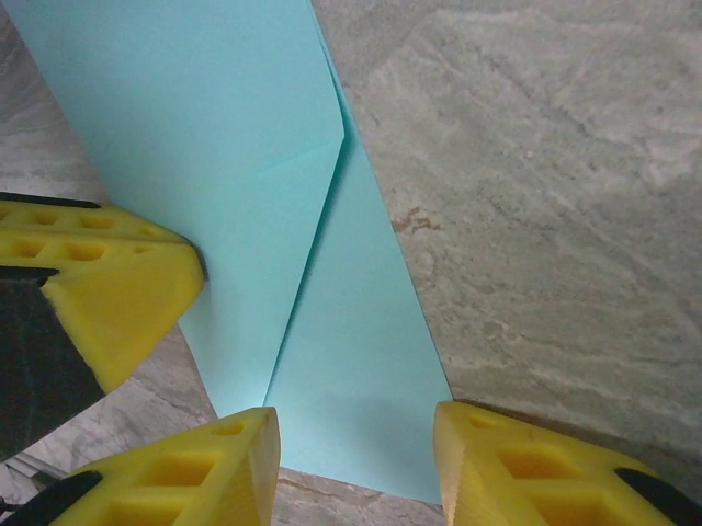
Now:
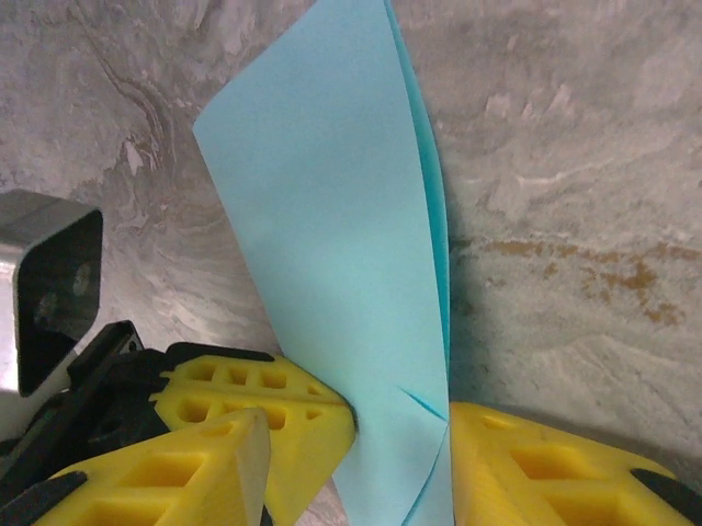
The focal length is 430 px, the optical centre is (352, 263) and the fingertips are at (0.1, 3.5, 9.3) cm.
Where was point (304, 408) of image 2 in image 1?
[131, 244]
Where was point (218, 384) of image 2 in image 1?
[12, 223]
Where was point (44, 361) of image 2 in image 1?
out of view
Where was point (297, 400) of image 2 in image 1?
[123, 238]
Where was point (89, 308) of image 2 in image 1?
out of view
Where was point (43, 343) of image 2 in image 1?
out of view
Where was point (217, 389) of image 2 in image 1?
[9, 227]
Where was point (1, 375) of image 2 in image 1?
out of view
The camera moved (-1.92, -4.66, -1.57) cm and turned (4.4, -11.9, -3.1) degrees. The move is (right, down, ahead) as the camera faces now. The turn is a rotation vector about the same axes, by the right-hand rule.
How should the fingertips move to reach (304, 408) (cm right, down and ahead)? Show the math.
Match in image 1: (131, 244)
Lens distortion: small
With the camera's turn undone = (131, 244) rotated by (-4.4, 11.9, 3.1) degrees = (235, 269)
Disparity in y = 269 - 408 = -139 px
Pixels from centre = 269 - 263 = 6 px
Depth = (focal length * move down - pixels from centre * move ahead) / disparity = (430 * (-4.66) - 6 * (-1.57)) / (-139) = (-2003.8 - (-9.42)) / (-139) = -1994.38 / (-139) = 14.3 cm
Right of the camera = (x - centre x) * depth / focal length = (304 - 352) * 14.3 / 430 = -1.6 cm
Down from the camera = (y - centre y) * depth / focal length = (408 - 263) * 14.3 / 430 = 4.8 cm
From the fingertips = (right, down, depth) - fingertips = (-1.6, 4.8, 14.3) - (0.1, 3.5, 9.3) = (-1.7, 1.3, 5.0) cm
Between the fingers? no
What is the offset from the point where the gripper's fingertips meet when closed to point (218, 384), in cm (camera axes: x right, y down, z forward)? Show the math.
Match in image 1: (12, 223)
Lens distortion: small
With the camera's turn undone = (12, 223) rotated by (-4.4, 11.9, 3.1) degrees = (141, 245)
Disparity in y = 245 - 384 = -139 px
Pixels from centre = 245 - 263 = -18 px
Depth = (focal length * move down - pixels from centre * move ahead) / disparity = (430 * (-4.66) - (-18) * (-1.57)) / (-139) = (-2003.8 - 28.26) / (-139) = -2032.06 / (-139) = 14.6 cm
Right of the camera = (x - centre x) * depth / focal length = (218 - 352) * 14.6 / 430 = -4.5 cm
Down from the camera = (y - centre y) * depth / focal length = (384 - 263) * 14.6 / 430 = 4.1 cm
From the fingertips = (right, down, depth) - fingertips = (-4.5, 4.1, 14.6) - (0.1, 3.5, 9.3) = (-4.6, 0.6, 5.3) cm
Between the fingers? no
